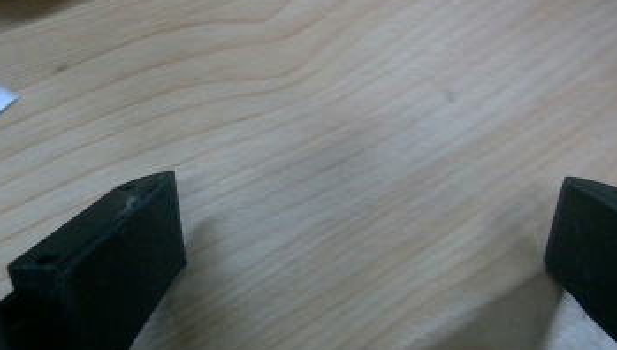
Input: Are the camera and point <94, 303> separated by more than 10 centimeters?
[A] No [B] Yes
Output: [A] No
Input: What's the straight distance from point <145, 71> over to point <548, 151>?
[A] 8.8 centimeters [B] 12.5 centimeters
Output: [B] 12.5 centimeters
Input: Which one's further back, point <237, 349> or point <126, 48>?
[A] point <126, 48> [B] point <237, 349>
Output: [A] point <126, 48>
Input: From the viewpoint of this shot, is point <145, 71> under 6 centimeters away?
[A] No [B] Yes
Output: [A] No
